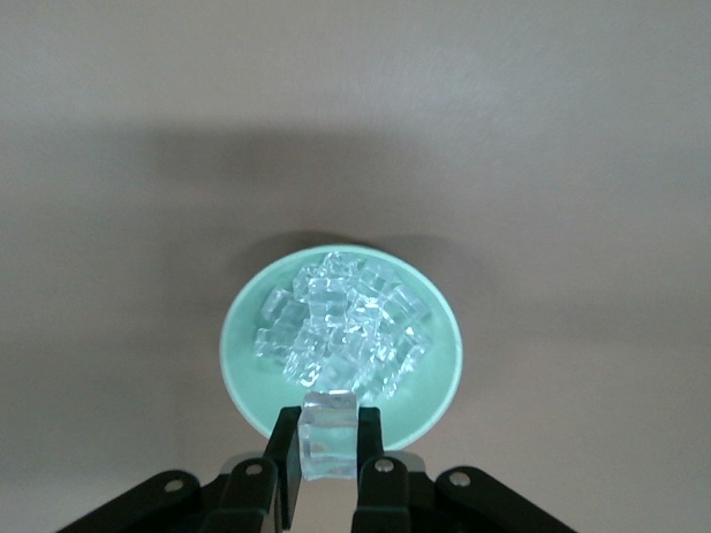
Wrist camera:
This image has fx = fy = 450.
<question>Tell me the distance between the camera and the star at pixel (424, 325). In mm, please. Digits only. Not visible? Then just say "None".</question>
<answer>None</answer>
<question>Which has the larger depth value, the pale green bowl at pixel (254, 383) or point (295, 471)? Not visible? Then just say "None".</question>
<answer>pale green bowl at pixel (254, 383)</answer>
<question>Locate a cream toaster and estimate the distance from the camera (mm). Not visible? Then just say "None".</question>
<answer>None</answer>
